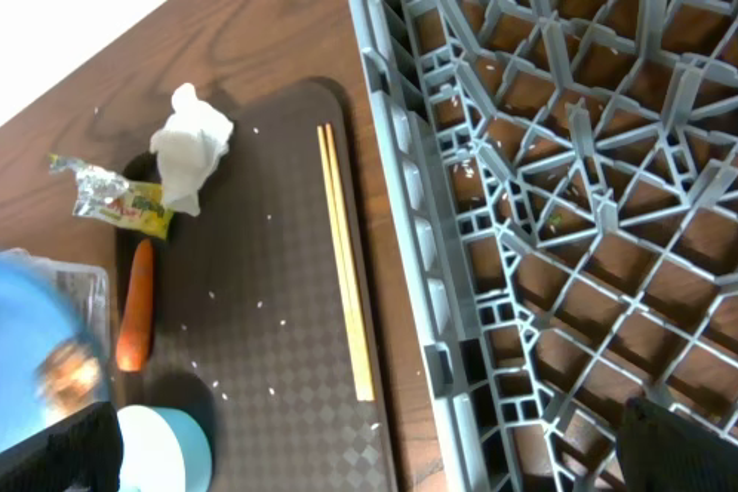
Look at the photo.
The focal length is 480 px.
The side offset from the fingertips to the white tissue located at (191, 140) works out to 0.18 m to the left.
